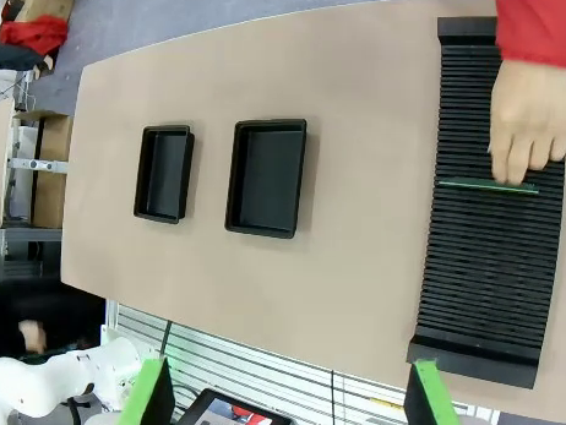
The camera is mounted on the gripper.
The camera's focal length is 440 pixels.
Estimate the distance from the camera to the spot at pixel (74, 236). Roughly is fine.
105 cm
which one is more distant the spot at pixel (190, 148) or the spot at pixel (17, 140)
The spot at pixel (17, 140)
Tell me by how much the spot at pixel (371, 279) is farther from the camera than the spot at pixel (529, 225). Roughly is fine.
13 cm
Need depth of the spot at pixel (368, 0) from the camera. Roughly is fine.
151 cm
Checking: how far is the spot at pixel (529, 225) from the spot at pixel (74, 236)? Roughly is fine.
102 cm
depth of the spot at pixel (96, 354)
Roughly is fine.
102 cm
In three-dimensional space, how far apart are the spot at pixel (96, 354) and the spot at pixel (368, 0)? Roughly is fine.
149 cm
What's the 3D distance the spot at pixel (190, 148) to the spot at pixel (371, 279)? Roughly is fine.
42 cm
